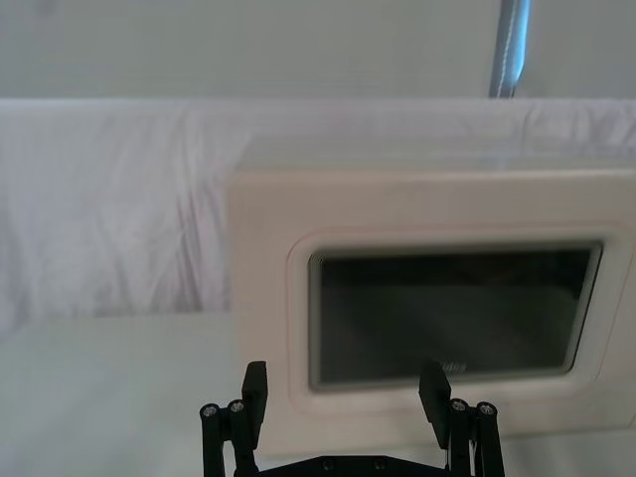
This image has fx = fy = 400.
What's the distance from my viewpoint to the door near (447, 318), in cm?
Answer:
30
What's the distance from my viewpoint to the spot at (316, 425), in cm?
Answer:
32
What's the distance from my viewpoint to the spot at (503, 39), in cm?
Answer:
81
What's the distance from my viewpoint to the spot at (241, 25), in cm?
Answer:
78
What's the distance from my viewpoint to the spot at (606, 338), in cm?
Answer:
33
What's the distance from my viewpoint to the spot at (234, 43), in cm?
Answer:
79
